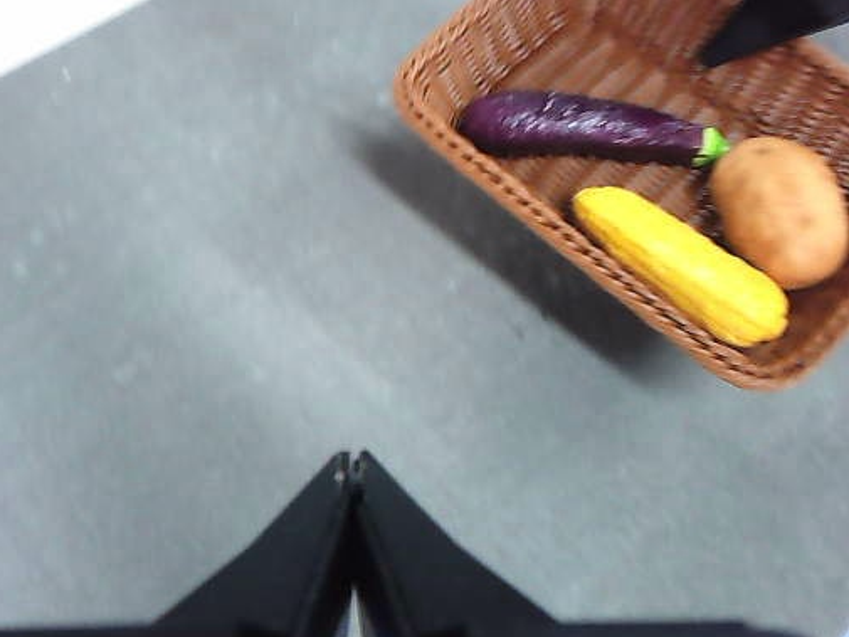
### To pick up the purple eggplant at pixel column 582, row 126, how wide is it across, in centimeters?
4.1 centimeters

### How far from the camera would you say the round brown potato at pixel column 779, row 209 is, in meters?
0.454 meters

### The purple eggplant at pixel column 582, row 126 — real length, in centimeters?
16.5 centimeters

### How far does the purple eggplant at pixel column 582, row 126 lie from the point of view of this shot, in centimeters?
51.8 centimeters

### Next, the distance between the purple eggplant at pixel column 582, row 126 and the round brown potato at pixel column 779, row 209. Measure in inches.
5.2 inches

